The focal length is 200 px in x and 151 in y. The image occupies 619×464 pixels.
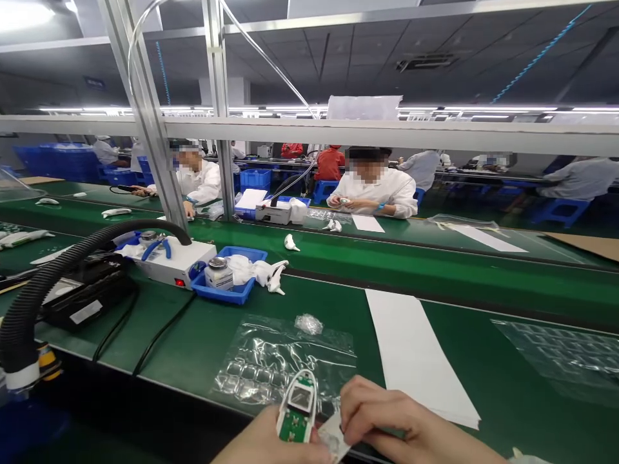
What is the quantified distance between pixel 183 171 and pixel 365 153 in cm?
113.4

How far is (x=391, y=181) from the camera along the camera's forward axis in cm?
117.3

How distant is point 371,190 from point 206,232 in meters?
1.195

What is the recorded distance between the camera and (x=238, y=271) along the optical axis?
0.540 m

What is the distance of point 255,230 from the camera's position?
0.937 m

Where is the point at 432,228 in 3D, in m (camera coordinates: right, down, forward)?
(0.610, -0.027, 1.176)

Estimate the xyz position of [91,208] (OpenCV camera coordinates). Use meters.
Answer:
(-1.270, -0.184, 0.947)

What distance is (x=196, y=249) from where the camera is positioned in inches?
19.32

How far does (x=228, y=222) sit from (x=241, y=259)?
0.419 m

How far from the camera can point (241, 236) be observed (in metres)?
0.975

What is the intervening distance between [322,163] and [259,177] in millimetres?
1055

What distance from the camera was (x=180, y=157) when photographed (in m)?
1.172

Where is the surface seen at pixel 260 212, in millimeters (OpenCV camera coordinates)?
(-232, -120, 906)

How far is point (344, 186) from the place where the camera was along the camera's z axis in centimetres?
135.3

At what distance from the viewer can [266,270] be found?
1.753 ft

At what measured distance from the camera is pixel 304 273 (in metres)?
0.615
